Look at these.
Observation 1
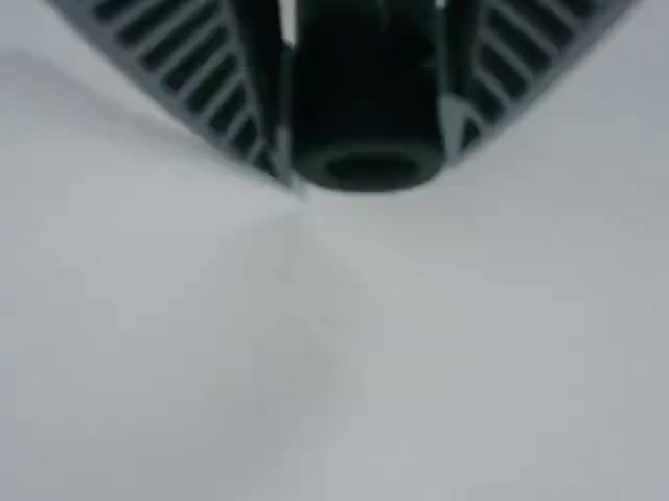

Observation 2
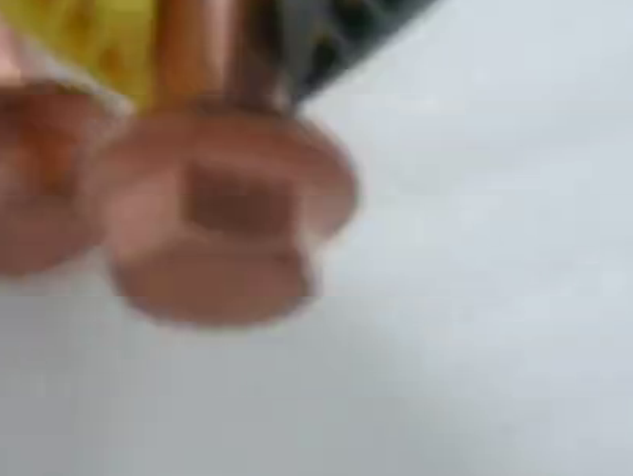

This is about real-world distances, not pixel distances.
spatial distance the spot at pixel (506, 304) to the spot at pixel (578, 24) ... 5.2 centimeters
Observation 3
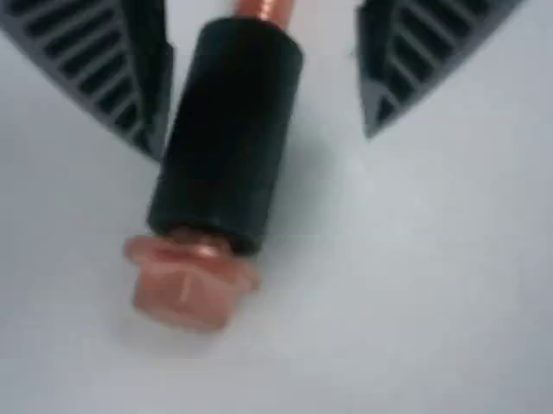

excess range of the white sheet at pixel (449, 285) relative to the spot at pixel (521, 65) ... 2.0 centimeters
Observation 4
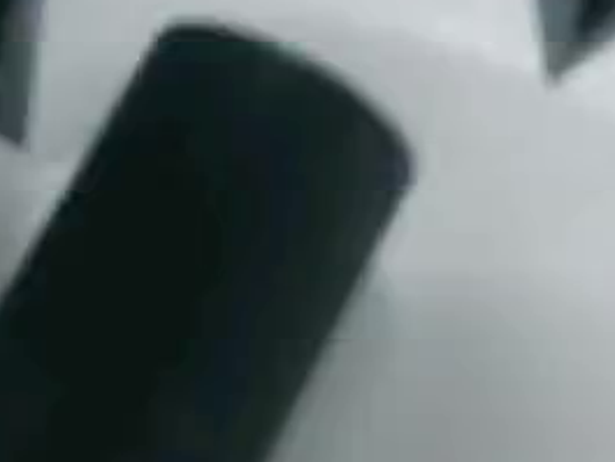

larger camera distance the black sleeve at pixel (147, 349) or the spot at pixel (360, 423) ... the spot at pixel (360, 423)
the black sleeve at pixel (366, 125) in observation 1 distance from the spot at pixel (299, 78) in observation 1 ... 1.7 centimeters
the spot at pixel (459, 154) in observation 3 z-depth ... 13.8 centimeters
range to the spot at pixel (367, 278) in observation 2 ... 14.2 centimeters
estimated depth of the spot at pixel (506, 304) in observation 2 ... 14.5 centimeters
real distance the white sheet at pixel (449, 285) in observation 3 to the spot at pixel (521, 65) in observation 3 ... 8.1 centimeters
